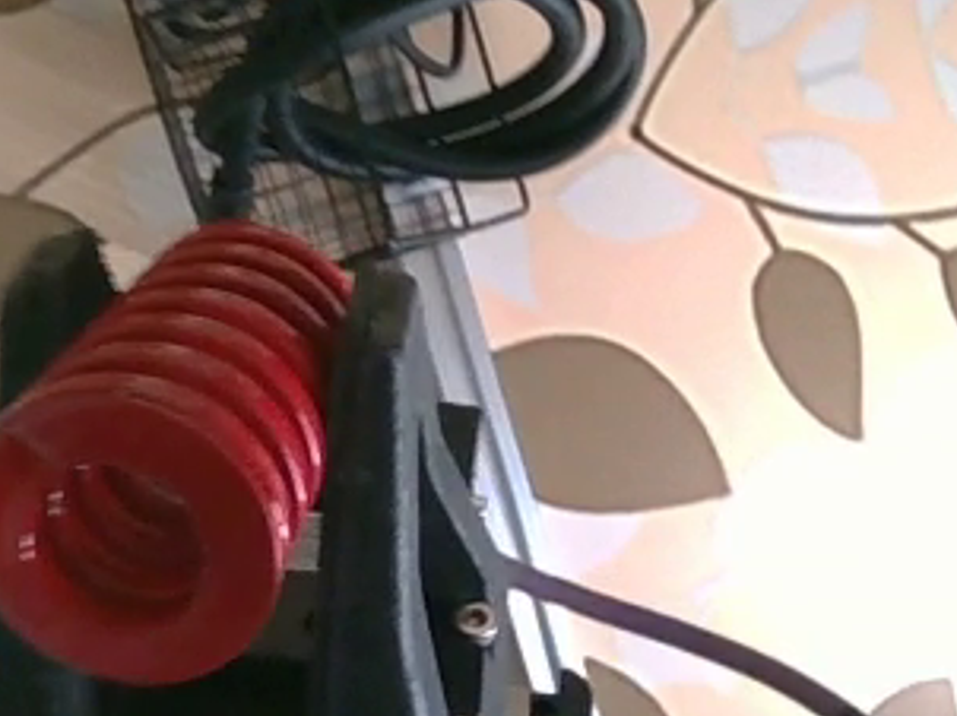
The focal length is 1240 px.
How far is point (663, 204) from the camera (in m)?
0.664
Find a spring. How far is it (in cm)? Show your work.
Location: (169, 460)
Edge pixels: (30, 386), (316, 508)
Span in pixels = √((316 - 30)² + (508 - 386)²) = 311 px
Real span ≈ 2.7 cm
Distance = focal length · real span / span in pixels = 1240 · 2.7 / 311 = 10.8 cm
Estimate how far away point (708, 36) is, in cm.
65.4
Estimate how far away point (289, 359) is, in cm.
11.8
